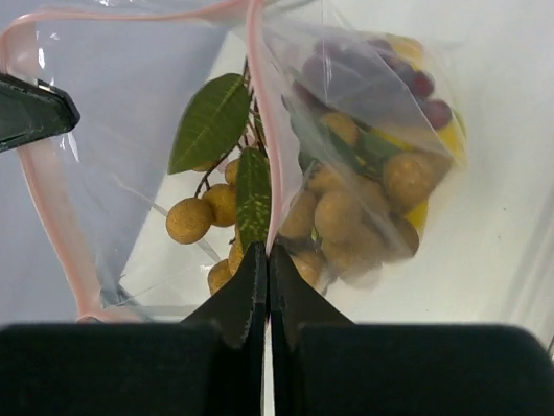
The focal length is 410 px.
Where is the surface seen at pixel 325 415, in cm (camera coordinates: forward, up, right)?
(3.1, -1.6, 0.4)

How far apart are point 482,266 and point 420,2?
352 millimetres

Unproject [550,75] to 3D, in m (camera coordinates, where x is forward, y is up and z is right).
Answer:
(0.424, 0.138, 0.286)

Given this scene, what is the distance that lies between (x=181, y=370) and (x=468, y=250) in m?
0.450

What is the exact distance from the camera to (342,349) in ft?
0.110

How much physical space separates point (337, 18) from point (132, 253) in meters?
0.543

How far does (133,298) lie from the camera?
73.3cm

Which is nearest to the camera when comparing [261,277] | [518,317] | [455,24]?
[261,277]

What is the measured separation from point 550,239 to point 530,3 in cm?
26.8

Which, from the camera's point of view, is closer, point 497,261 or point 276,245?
point 276,245

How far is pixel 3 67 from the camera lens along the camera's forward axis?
0.155 metres

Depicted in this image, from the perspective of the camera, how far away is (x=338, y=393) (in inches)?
1.24

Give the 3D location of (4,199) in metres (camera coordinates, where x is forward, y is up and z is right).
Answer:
(0.631, 0.014, -0.427)

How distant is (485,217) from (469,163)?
0.063 m

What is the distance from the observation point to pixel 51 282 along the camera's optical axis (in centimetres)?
73.1

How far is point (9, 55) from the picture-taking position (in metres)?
0.156

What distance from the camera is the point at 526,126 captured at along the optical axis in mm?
426

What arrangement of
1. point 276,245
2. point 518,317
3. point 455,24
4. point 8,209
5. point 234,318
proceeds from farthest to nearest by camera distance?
point 8,209
point 455,24
point 518,317
point 276,245
point 234,318

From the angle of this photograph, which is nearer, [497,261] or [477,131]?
[497,261]

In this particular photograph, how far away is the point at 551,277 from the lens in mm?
383

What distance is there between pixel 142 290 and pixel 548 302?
0.603 metres

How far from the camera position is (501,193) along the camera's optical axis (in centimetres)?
42.5
